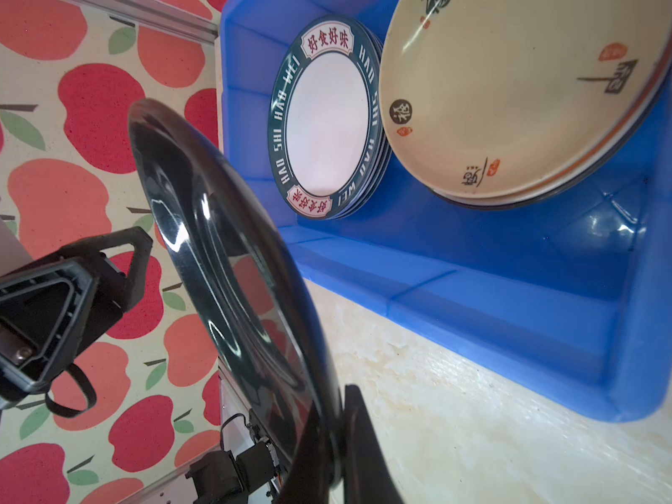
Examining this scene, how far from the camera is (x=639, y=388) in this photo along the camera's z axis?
0.093 m

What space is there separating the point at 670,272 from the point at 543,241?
0.355 ft

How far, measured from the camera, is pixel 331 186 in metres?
0.295

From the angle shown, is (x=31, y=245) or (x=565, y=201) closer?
(x=565, y=201)

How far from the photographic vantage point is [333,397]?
0.249 feet

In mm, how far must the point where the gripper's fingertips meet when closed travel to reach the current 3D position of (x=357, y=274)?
121

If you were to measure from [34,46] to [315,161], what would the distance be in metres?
0.551

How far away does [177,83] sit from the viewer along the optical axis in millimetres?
597

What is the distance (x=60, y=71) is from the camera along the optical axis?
0.482 meters

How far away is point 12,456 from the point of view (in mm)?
556

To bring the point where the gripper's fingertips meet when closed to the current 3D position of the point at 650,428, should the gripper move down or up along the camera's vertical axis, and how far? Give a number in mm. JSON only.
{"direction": "down", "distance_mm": 47}

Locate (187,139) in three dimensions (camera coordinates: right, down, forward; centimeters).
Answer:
(-4.2, -3.0, 7.9)

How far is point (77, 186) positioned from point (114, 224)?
0.086 meters

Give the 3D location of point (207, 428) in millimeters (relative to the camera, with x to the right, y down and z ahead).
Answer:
(-368, 471, 824)

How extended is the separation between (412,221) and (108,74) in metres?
0.637

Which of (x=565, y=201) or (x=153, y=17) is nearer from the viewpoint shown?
(x=565, y=201)

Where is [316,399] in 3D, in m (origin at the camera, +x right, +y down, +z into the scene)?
(-0.005, 0.036, 0.076)

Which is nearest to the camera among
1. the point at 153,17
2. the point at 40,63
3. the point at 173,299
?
the point at 40,63

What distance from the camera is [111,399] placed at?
64.4cm

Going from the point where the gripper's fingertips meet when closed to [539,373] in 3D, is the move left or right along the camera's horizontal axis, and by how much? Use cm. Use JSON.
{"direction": "right", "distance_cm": 8.2}

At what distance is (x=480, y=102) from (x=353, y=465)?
0.205 m

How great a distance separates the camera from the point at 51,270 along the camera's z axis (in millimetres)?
162

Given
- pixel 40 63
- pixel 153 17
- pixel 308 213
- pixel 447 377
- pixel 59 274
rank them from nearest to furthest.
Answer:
1. pixel 59 274
2. pixel 447 377
3. pixel 308 213
4. pixel 40 63
5. pixel 153 17

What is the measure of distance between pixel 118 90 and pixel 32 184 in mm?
218

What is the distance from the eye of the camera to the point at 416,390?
28.4cm

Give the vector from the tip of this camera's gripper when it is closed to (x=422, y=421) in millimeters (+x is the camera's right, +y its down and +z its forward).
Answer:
(86, 109, 187)

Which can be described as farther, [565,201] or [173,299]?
[173,299]
